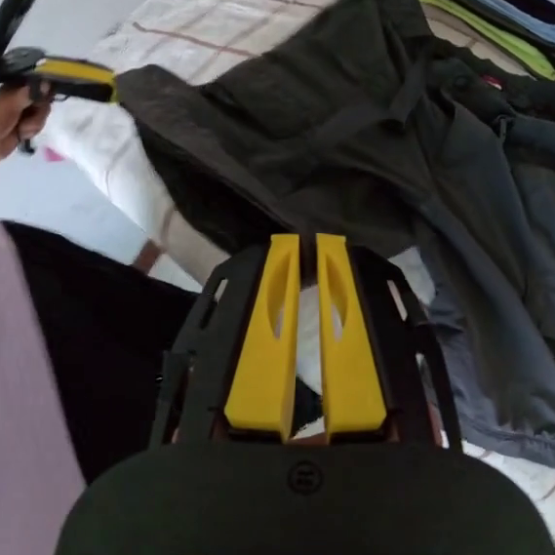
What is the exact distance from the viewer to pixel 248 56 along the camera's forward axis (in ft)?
1.131

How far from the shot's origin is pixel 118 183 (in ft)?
1.126

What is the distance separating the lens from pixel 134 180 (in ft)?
1.089

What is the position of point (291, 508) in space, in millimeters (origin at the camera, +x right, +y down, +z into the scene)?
(1, 44, 41)

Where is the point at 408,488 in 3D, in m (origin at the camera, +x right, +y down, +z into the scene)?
(0.025, 0.042, 0.040)

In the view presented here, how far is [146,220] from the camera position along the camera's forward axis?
1.064ft

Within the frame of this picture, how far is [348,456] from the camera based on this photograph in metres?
0.048

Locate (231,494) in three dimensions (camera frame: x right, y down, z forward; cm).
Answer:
(-1.0, 4.3, 4.4)

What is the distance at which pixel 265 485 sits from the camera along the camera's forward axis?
4.5cm

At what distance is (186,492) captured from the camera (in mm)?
44

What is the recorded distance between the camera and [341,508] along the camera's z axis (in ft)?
0.130

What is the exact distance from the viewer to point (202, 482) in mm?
46
